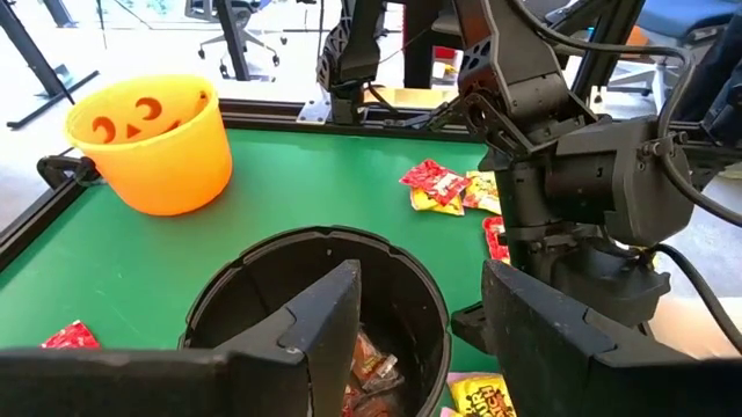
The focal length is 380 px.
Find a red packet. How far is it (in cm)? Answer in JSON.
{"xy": [431, 177], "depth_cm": 51.6}
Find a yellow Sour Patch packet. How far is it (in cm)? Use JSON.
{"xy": [480, 394], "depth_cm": 31.9}
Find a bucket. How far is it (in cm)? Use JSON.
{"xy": [145, 126], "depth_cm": 53.4}
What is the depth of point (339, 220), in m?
0.494
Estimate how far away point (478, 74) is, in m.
0.272
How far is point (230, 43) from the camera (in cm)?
211.3
